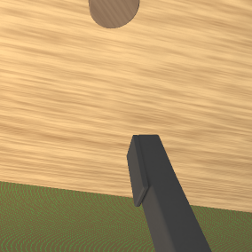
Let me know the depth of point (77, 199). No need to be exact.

231 centimeters

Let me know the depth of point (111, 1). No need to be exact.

19 centimeters

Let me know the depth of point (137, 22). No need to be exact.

24 centimeters

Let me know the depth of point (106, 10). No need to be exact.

19 centimeters

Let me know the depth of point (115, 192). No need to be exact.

45 centimeters

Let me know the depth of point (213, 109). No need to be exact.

34 centimeters

